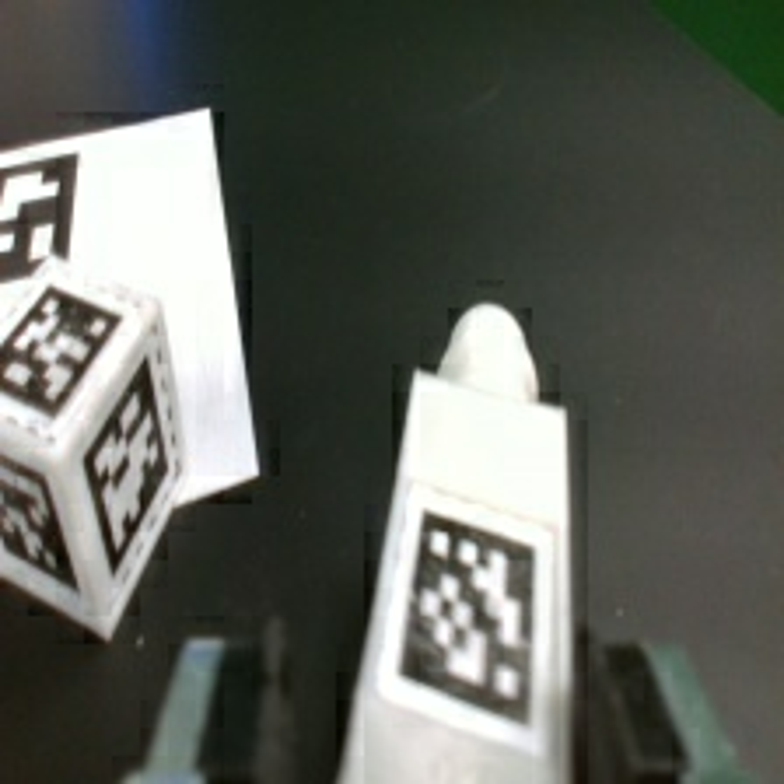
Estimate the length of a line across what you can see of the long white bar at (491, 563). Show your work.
Actual span ≈ 3.1 cm
Endpoints: (383, 563), (568, 563)
Apparent span = 568 - 383 = 185 px
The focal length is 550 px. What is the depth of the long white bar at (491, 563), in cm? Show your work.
Distance from the camera = focal length · actual span / apparent span = 550 · 3.1 / 185 = 9.2 cm
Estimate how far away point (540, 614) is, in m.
0.089
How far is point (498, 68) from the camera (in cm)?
26.6
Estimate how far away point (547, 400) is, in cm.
15.9
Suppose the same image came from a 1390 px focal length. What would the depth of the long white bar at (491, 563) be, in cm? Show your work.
Distance from the camera = focal length · actual span / apparent span = 1390 · 3.1 / 185 = 23.3 cm
